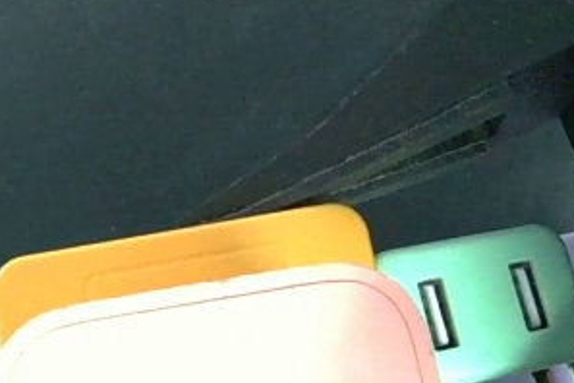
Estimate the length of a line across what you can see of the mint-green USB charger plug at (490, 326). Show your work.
Real size ≈ 2.3 cm
Edges: (470, 236), (502, 376)
Apparent size = √((502 - 470)² + (376 - 236)²) = 144 px
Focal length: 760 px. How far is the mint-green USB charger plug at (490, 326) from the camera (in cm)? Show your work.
Distance = focal length × real size / apparent size = 760 × 2.3 / 144 = 12.1 cm
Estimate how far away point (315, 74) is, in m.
0.232
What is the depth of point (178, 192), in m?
0.218
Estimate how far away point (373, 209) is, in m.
0.220
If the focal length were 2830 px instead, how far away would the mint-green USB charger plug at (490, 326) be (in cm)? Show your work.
Distance = focal length × real size / apparent size = 2830 × 2.3 / 144 = 45.2 cm
